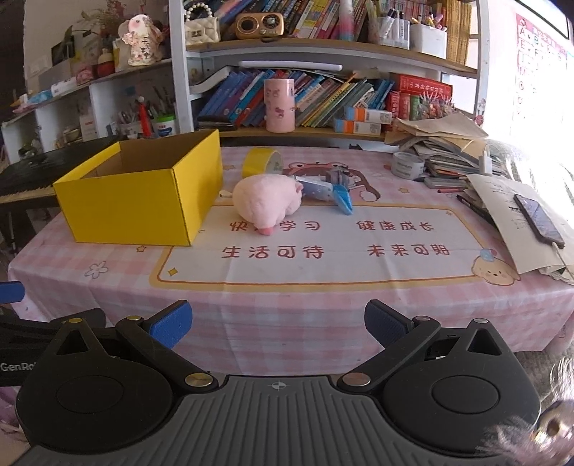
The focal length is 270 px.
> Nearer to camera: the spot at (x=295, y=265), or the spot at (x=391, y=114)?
the spot at (x=295, y=265)
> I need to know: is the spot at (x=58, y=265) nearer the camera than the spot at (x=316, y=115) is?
yes
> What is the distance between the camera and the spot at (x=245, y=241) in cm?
37.0 centimetres
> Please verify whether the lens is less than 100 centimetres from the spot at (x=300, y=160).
yes
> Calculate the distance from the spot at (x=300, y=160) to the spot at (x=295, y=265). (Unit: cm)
38.2 centimetres
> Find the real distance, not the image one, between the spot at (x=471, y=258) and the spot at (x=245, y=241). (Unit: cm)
34.0 centimetres
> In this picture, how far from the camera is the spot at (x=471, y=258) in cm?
32.4 centimetres
